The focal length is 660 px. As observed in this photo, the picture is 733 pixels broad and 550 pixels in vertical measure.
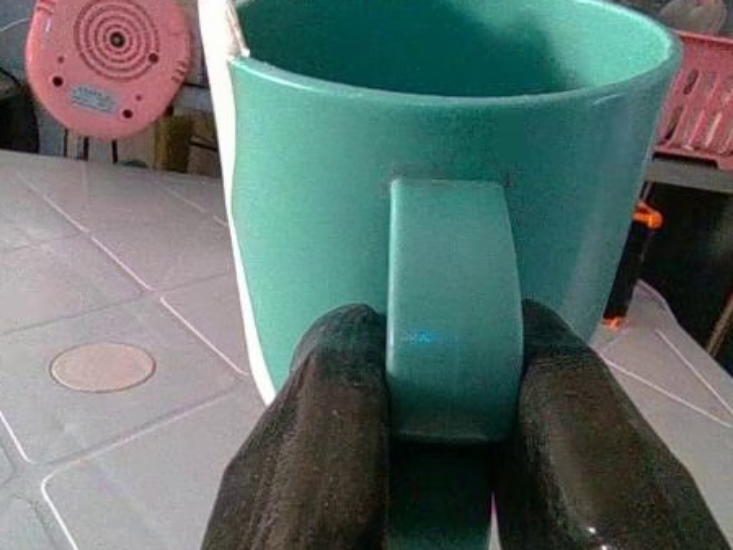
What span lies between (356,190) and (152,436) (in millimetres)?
226

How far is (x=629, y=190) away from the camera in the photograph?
10.9cm

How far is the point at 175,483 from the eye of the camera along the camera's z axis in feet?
0.85

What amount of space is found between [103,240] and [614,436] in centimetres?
46.8

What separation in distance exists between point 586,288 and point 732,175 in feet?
2.14

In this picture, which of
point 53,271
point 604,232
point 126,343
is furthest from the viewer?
point 53,271

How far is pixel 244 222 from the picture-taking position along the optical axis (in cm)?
11.6

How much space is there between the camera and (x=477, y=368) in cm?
7.1

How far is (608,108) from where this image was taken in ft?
0.29

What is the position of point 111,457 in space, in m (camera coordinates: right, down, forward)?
(-0.104, 0.074, 0.267)

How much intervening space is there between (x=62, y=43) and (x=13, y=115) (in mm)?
471

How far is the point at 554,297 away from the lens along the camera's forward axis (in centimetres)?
11.0

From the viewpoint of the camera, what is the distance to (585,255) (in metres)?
0.11

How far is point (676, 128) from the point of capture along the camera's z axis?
660 mm

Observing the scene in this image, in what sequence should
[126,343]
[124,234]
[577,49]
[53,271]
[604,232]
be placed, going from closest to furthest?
[604,232] → [577,49] → [126,343] → [53,271] → [124,234]

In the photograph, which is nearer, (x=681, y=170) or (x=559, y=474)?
(x=559, y=474)

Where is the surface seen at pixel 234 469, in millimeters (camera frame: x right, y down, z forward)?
(-13, 19, 64)

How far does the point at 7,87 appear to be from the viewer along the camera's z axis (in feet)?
3.08

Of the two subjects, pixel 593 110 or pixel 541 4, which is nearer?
pixel 593 110

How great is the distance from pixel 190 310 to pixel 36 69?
1.018ft

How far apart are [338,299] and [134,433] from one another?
0.694ft

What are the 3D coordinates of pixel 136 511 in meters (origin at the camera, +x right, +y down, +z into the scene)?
(-0.085, 0.088, 0.242)

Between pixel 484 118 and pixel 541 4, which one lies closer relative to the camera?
pixel 484 118
